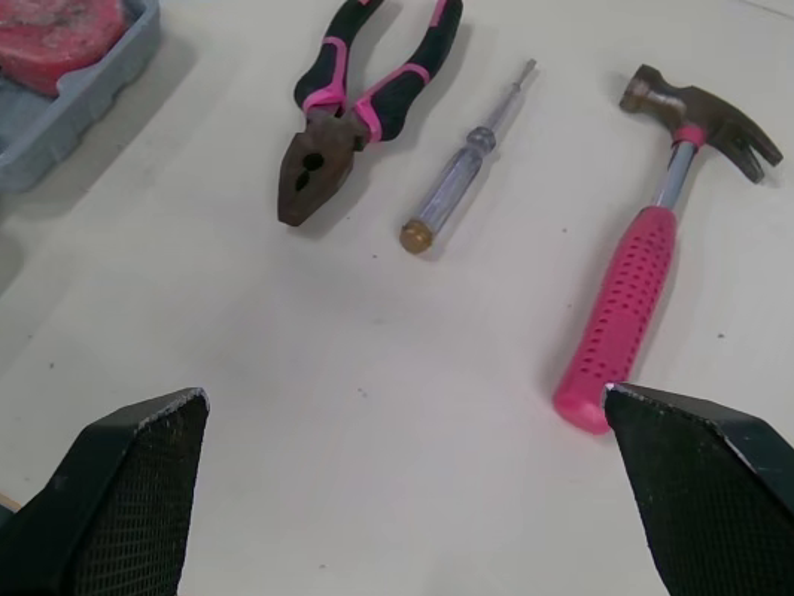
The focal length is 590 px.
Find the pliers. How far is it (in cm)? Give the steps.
Location: (319, 157)
Edge pixels: (304, 74), (401, 127)
Apparent size = sqrt((401 - 304)**2 + (127 - 74)**2) = 111 px
True size ~ 4.9 cm
Depth = focal length * true size / apparent size = 590 * 4.9 / 111 = 26.0 cm
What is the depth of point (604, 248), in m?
0.24
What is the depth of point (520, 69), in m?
0.28
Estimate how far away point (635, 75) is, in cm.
26.5
